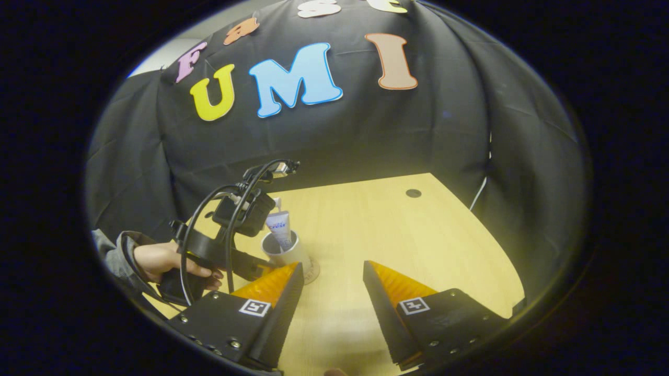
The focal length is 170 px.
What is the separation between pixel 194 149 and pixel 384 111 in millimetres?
920

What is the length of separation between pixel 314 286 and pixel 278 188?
533mm

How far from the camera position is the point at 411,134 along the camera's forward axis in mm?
532

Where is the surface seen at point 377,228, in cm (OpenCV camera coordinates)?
(10.2, 9.8, 38.4)

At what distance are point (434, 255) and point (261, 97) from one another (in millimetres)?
783

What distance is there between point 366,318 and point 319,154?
577mm

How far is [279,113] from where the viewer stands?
540mm

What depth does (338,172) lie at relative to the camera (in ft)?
2.097

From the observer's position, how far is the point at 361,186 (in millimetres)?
599

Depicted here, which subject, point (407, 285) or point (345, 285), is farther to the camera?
point (345, 285)

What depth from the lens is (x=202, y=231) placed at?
477 mm

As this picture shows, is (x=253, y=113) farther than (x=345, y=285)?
Yes

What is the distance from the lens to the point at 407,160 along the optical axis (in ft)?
1.937

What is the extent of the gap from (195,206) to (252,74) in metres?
0.910

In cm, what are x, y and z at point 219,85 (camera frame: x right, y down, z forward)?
(-52.9, -56.0, 47.2)

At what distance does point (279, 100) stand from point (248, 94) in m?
0.160

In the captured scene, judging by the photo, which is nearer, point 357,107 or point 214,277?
point 214,277

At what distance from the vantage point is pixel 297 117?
1.770ft

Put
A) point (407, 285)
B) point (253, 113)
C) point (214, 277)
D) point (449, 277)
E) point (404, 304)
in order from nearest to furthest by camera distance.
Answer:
1. point (404, 304)
2. point (407, 285)
3. point (214, 277)
4. point (449, 277)
5. point (253, 113)

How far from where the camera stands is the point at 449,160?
0.548m

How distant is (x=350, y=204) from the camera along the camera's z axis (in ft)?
1.659

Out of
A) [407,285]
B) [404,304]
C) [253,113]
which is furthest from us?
[253,113]

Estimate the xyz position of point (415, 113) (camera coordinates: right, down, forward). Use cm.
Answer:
(28.7, -31.9, 48.5)
